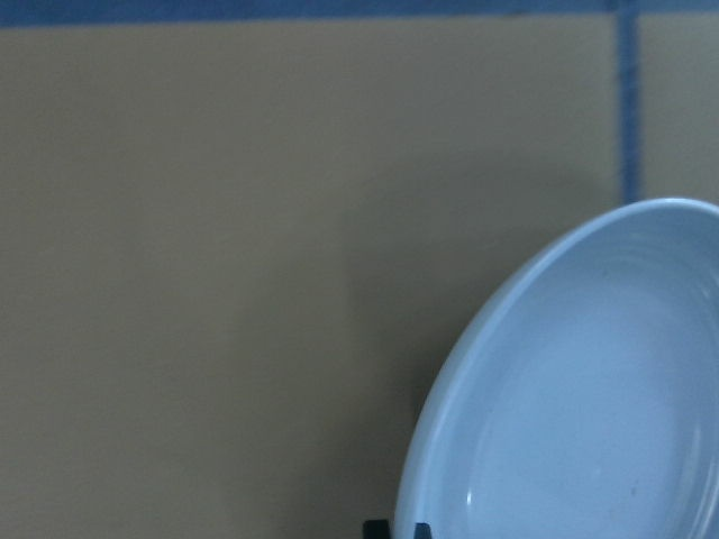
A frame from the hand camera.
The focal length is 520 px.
Judging by eye, pixel <190, 451> is 17.3 cm from the camera.
A straight line from pixel <212, 180> to pixel <630, 104> would be 16.0 cm long.
Pixel <630, 104> and pixel <203, 228> differ in depth, and the closer of them is pixel <203, 228>.
The range from the camera to pixel <501, 522> is 18.8 cm.
Of pixel <19, 273> and pixel <670, 27>, the one nearer the lens is pixel <19, 273>.
Judging by eye, pixel <212, 180> is 16.6 cm from the camera.
Measured point to point, pixel <203, 228> and pixel <190, 451> are 7.4 cm apart.
